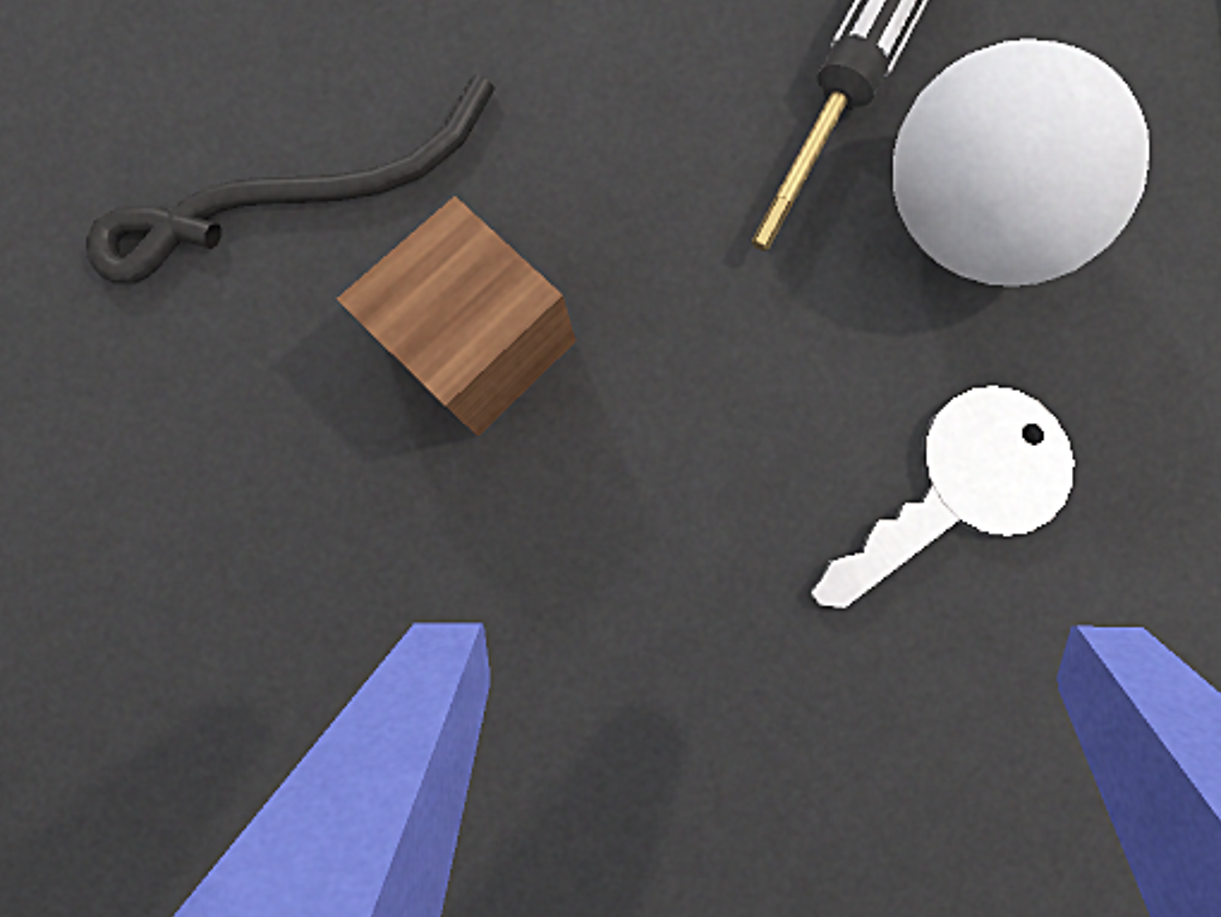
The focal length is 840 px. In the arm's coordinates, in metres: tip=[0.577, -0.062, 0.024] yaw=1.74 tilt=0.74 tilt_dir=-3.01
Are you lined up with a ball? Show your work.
Ball: at (1021, 161)
Spot straight below the gripper: (727, 630)
Offset right in the image ≈ 0.041 m
Offset up in the image ≈ 0.066 m
Image right, in the arm's axes = (cos(yaw), sin(yaw)) = (cos(1.74), sin(1.74)) = (-0.168, 0.986)
Image up, in the arm's axes = (-sin(yaw), cos(yaw)) = (-0.986, -0.168)
Move = offset right × image right + offset up × image up = 0.041 × (-0.168, 0.986) + 0.066 × (-0.986, -0.168) = (-0.072, 0.029) m
New position = tip + move = (0.577, -0.062) + (-0.072, 0.029) = (0.505, -0.033) m
Length of the move = √((-0.072)² + 0.029²) = 0.078 m
Lined up (within 0.02 m)? 0.078 ≥ 0.02, so no
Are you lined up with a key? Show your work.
Key: at (966, 487)
Spot straight below the gripper: (727, 630)
Offset right in the image ≈ 0.041 m
Offset up in the image ≈ 0.024 m
Image right, in the arm's axes = (cos(yaw), sin(yaw)) = (cos(1.74), sin(1.74)) = (-0.168, 0.986)
Image up, in the arm's axes = (-sin(yaw), cos(yaw)) = (-0.986, -0.168)
Move = offset right × image right + offset up × image up = 0.041 × (-0.168, 0.986) + 0.024 × (-0.986, -0.168) = (-0.031, 0.036) m
New position = tip + move = (0.577, -0.062) + (-0.031, 0.036) = (0.546, -0.026) m
Length of the move = √((-0.031)² + 0.036²) = 0.048 m
Lined up (within 0.02 m)? 0.048 ≥ 0.02, so no
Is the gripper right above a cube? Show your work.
Cube: at (463, 314)
Spot straight below the gripper: (727, 630)
Offset right in the image ≈ -0.041 m
Offset up in the image ≈ 0.046 m
Image right, in the arm's axes = (cos(yaw), sin(yaw)) = (cos(1.74), sin(1.74)) = (-0.168, 0.986)
Image up, in the arm's axes = (-sin(yaw), cos(yaw)) = (-0.986, -0.168)
Move = offset right × image right + offset up × image up = -0.041 × (-0.168, 0.986) + 0.046 × (-0.986, -0.168) = (-0.038, -0.048) m
New position = tip + move = (0.577, -0.062) + (-0.038, -0.048) = (0.539, -0.110) m
Length of the move = √((-0.038)² + (-0.048)²) = 0.061 m
Lined up (within 0.02 m)? 0.061 ≥ 0.02, so no
